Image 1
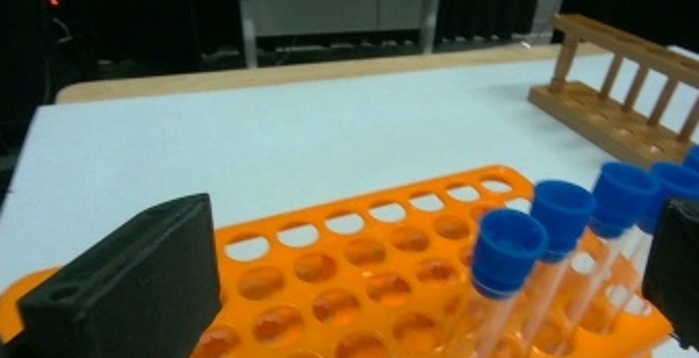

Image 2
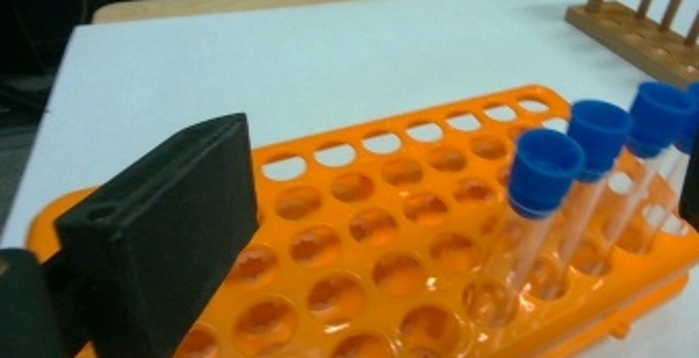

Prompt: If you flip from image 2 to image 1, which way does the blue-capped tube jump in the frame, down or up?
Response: down

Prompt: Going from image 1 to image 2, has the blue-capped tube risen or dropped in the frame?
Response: risen

